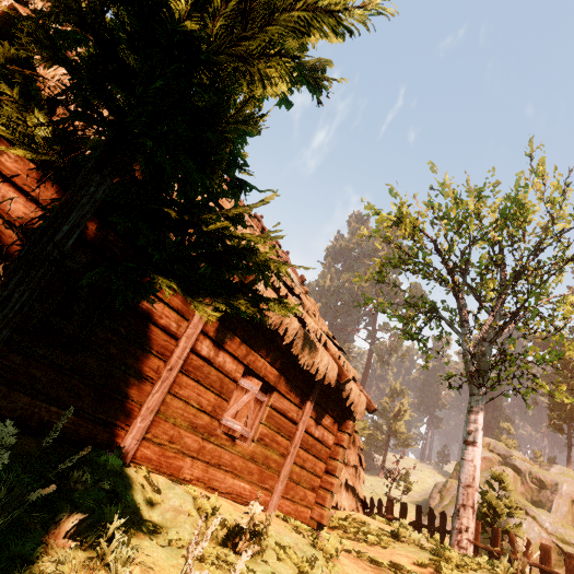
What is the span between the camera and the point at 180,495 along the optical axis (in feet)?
15.4

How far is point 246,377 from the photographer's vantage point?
6.78 metres

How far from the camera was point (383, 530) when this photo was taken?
30.0ft

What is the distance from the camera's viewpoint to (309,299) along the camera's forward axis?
11797mm

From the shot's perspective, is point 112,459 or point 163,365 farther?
point 163,365

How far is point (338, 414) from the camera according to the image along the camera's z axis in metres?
9.46

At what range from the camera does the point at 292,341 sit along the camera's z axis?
7.85 meters

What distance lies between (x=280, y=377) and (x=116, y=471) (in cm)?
387

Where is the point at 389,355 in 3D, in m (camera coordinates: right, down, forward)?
(19.99, 13.83, 70.46)

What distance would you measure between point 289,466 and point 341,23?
8068 millimetres

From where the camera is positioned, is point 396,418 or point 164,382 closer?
point 164,382

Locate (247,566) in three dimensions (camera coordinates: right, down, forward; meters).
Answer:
(-0.48, 3.37, 4.07)

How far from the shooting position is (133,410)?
4.84m

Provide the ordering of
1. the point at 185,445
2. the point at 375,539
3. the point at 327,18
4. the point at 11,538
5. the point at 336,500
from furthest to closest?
the point at 336,500 → the point at 375,539 → the point at 185,445 → the point at 11,538 → the point at 327,18

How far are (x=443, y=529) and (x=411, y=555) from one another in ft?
21.4

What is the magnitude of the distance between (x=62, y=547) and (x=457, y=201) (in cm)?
1817

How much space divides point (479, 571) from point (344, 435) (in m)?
3.62

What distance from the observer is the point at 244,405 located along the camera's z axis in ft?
21.7

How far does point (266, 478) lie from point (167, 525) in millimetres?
3394

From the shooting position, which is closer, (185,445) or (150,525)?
(150,525)

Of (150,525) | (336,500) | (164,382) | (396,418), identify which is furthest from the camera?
(396,418)

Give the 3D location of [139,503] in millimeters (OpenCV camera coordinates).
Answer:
(-1798, 2631, 4033)

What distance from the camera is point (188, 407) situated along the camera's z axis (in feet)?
18.4
